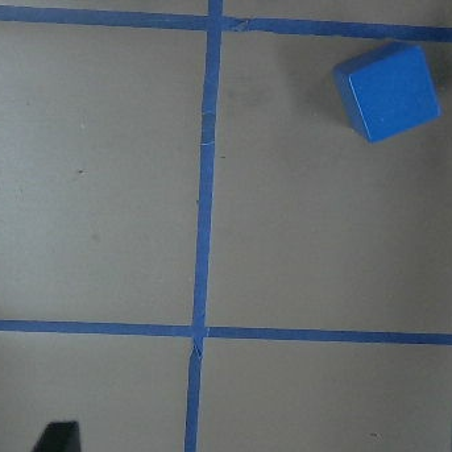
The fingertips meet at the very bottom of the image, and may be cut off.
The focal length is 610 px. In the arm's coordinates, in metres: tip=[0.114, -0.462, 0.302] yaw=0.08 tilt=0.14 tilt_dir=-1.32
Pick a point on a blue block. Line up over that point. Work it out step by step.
Blue block: at (386, 86)
Spot straight below the gripper: (223, 188)
Gap right in the picture: about 0.103 m
Gap up in the picture: about 0.075 m
Picture right, in the arm's axes = (cos(yaw), sin(yaw)) = (cos(0.08), sin(0.08)) = (0.997, 0.080)
Picture up, in the arm's axes = (-sin(yaw), cos(yaw)) = (-0.080, 0.997)
Move = gap right * picture right + gap up * picture up = 0.103 * (0.997, 0.080) + 0.075 * (-0.080, 0.997) = (0.097, 0.083) m
New position = tip + move = (0.114, -0.462) + (0.097, 0.083) = (0.211, -0.379) m
Length of the move = sqrt(0.097^2 + 0.083^2) = 0.128 m
Lined up before moving (within 0.02 m)? 0.128 >= 0.02, so no
